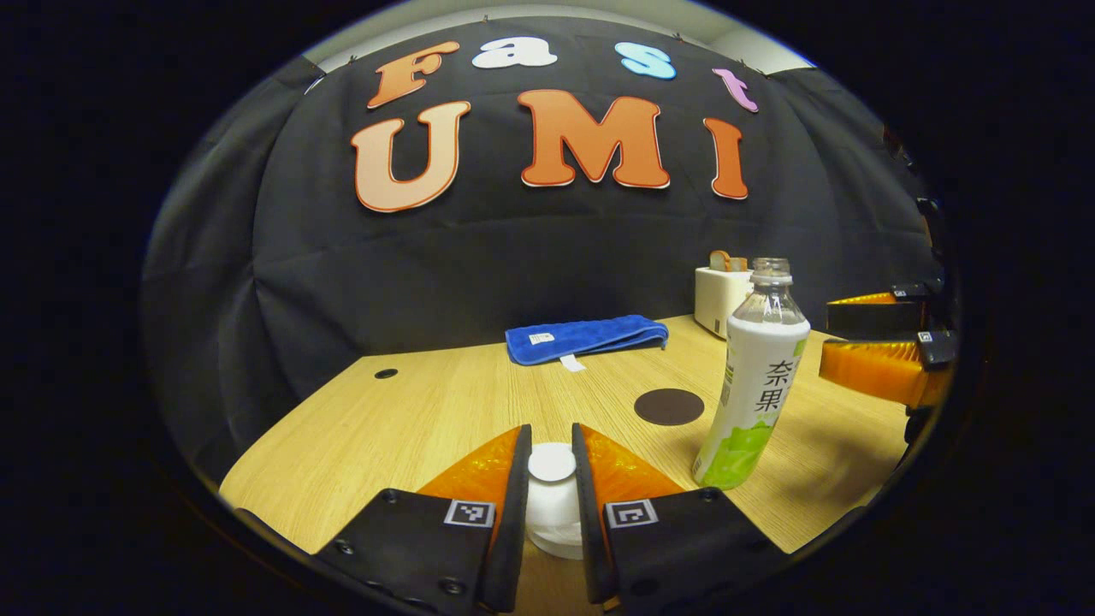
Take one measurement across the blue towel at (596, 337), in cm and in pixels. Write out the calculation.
True size ≈ 35.2 cm
Opposite edges: (507, 348), (667, 329)
Size in the image = √((667 − 507)² + (348 − 329)²) = 161 px
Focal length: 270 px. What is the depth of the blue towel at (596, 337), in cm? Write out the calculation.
Depth = focal length × true size / size in the image = 270 × 35.2 / 161 = 59.0 cm
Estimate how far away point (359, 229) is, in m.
0.50
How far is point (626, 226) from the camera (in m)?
0.58
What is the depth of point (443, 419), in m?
0.35
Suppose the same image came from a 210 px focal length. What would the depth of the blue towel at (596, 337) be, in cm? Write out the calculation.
Depth = focal length × true size / size in the image = 210 × 35.2 / 161 = 45.9 cm
